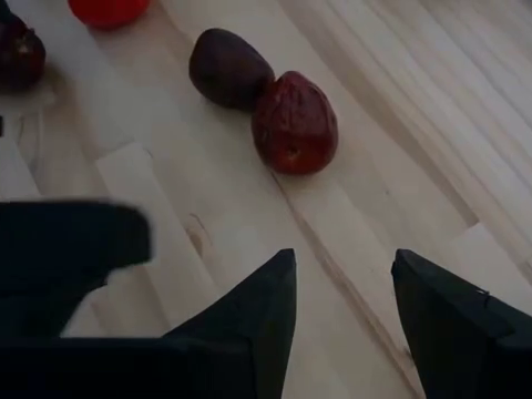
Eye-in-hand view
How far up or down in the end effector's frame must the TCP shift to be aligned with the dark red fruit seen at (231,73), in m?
up 0.051 m

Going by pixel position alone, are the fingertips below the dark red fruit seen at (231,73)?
yes

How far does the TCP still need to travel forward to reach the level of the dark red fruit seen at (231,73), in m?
0.233 m

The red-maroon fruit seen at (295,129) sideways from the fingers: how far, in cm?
left 2.5 cm

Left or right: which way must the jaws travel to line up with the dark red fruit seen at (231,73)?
left

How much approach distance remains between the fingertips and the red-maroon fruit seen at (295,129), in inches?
7.2 in

